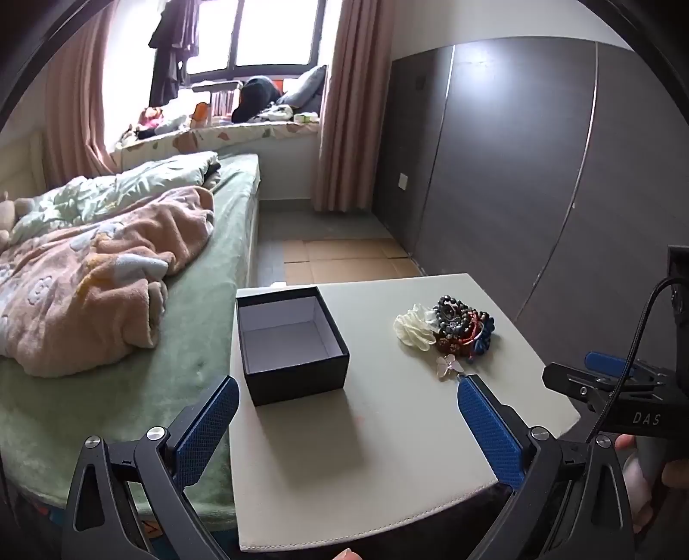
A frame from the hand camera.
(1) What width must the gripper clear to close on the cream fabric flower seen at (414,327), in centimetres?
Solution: 5.9cm
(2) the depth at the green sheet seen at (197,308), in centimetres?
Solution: 35.6cm
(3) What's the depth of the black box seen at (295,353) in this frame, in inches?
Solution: 12.4in
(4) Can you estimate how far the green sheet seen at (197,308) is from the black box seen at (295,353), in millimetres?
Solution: 176mm
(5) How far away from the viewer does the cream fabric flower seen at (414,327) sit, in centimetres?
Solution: 34.8cm
